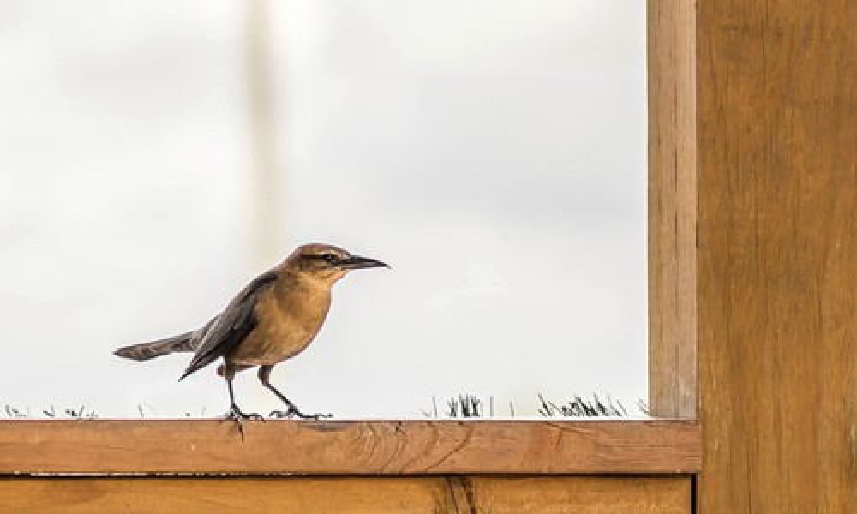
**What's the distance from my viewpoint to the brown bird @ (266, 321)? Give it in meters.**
Measured from the camera, the brown bird @ (266, 321) is 1.84 m away.

